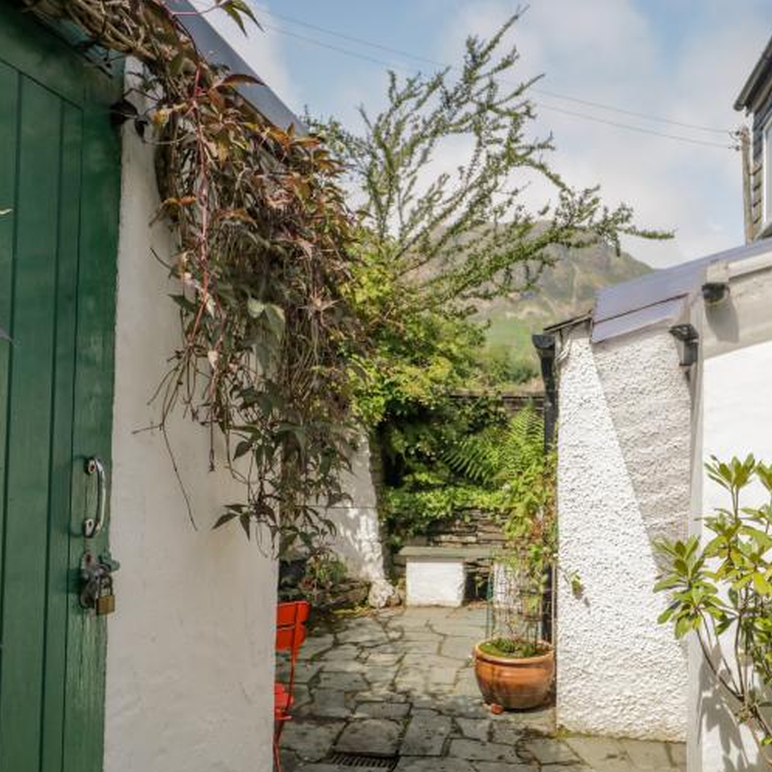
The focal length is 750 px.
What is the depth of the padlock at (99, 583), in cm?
214.3
